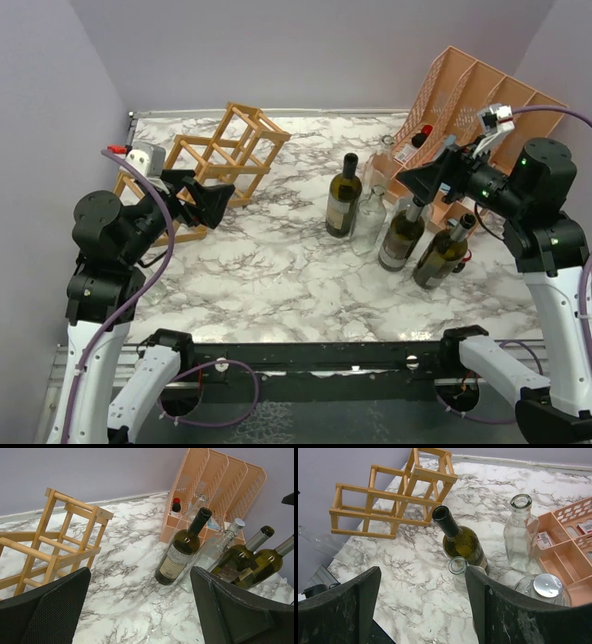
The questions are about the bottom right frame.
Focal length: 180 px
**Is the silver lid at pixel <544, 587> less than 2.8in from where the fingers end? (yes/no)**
no

